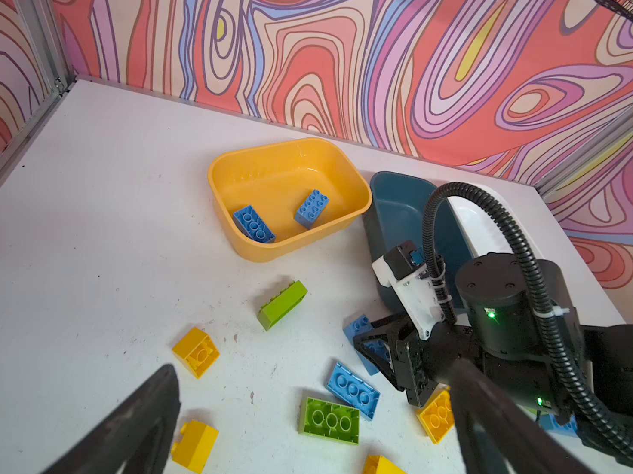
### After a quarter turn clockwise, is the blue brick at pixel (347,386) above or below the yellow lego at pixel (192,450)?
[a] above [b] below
[b] below

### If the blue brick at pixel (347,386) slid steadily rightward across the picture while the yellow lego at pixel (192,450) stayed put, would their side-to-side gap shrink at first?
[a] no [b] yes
[a] no

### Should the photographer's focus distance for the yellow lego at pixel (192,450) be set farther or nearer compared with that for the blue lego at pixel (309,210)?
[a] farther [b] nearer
[b] nearer

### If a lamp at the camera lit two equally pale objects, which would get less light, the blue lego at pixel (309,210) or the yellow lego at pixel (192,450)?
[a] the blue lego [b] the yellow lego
[a] the blue lego

